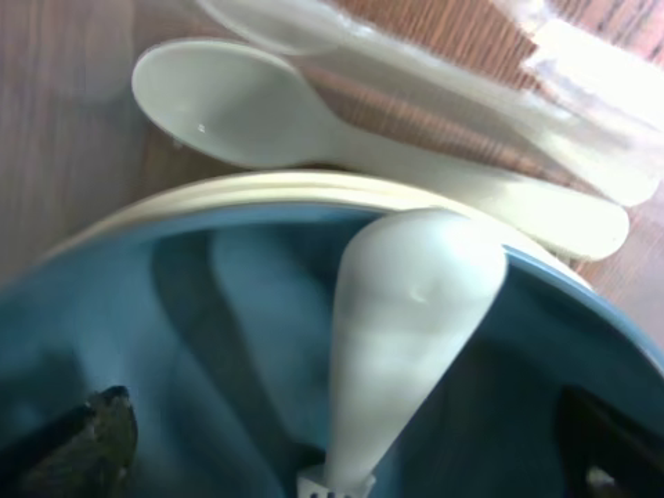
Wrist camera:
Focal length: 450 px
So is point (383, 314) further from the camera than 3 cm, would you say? Yes.
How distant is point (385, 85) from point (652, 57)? Approximately 8.5 cm.
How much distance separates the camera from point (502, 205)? Approximately 15.1 cm.
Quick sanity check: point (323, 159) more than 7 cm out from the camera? Yes.
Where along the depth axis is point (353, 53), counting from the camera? Approximately 14.0 cm.
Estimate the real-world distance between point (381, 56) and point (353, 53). Approximately 0.9 cm.
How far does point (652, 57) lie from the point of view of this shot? Approximately 14.0 cm.
